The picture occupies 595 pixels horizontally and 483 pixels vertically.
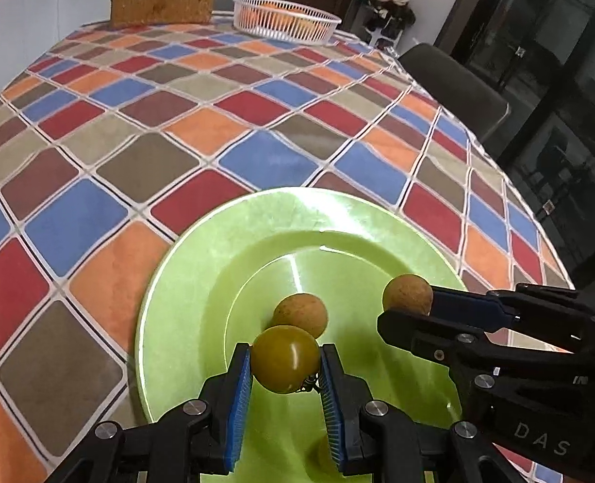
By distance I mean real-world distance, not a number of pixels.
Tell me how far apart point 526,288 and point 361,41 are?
963 millimetres

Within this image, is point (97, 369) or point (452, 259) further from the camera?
point (452, 259)

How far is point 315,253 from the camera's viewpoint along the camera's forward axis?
196 mm

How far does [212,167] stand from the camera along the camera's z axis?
233 millimetres

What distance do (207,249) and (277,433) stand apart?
106mm

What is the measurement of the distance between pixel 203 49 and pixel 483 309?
1.760 feet

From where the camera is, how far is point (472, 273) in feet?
0.81

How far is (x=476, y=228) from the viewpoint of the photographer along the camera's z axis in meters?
0.29

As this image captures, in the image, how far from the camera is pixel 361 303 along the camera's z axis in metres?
0.18

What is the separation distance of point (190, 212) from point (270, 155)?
97mm

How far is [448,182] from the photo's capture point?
337 mm

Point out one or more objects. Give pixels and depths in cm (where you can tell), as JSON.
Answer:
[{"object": "brown sponge-like block", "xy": [161, 6]}, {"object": "green plate", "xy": [191, 277], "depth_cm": 15.1}, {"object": "colourful checked cloth", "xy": [104, 179], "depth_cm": 19.8}, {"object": "smooth yellow-green tomato", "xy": [285, 358], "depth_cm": 10.1}, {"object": "white basket", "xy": [285, 18]}]

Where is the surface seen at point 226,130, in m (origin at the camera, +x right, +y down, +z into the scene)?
(-0.067, -0.109, 0.270)

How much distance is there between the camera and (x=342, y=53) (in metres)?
0.59

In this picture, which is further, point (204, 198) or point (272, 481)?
point (204, 198)

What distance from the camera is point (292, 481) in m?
0.10

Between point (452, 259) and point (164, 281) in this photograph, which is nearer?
point (164, 281)

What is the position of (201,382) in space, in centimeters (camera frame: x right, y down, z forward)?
(-4.5, 6.6, 12.4)
